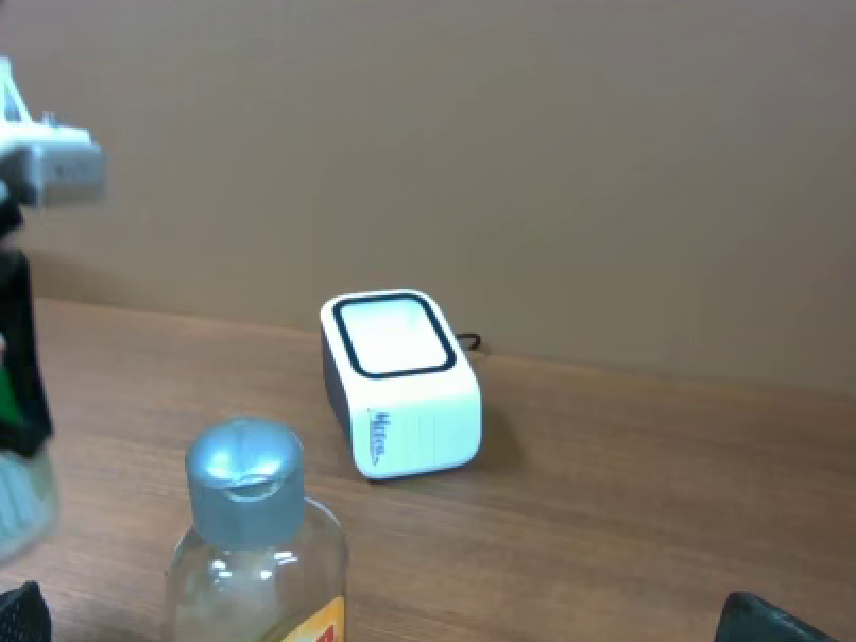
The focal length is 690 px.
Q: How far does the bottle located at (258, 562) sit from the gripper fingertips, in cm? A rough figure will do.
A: 9 centimeters
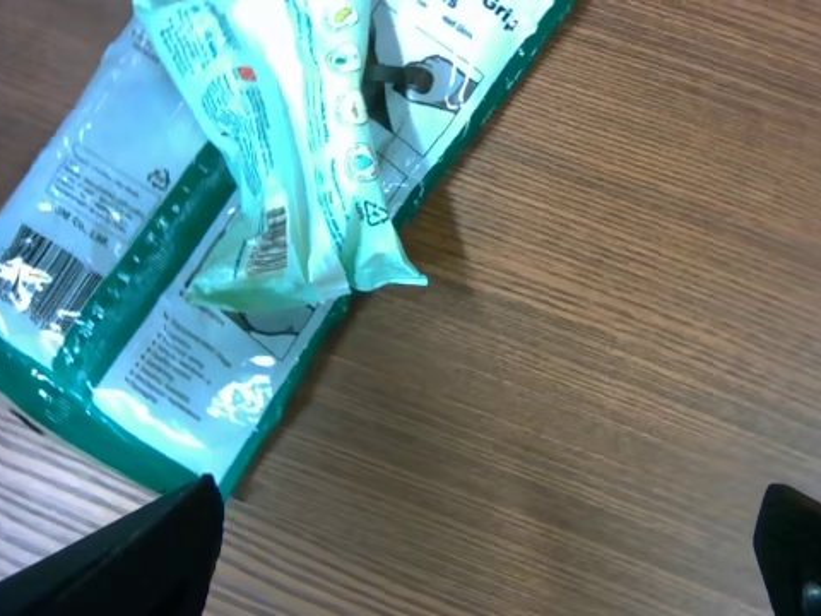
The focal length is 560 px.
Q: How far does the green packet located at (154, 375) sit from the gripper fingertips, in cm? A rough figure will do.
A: 18 centimeters
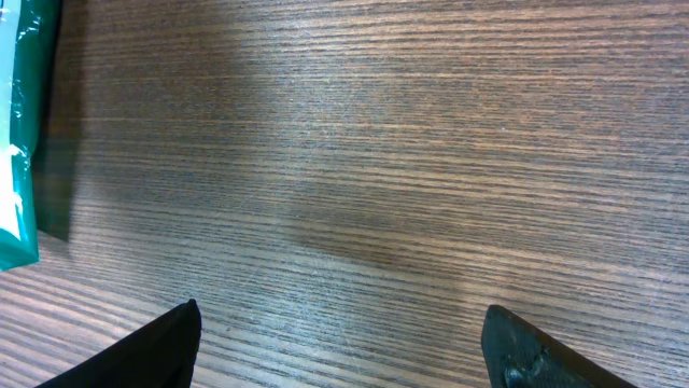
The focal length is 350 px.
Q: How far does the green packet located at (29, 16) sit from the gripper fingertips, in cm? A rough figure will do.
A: 16 centimeters
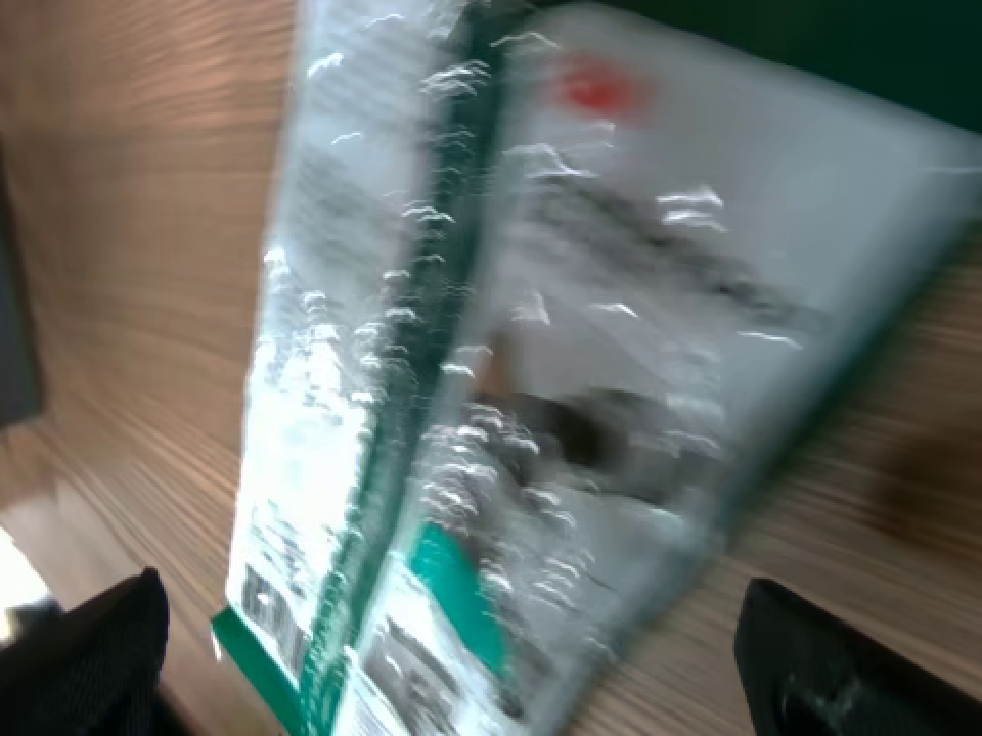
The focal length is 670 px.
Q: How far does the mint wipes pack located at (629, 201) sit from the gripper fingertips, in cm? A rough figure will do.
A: 7 centimeters
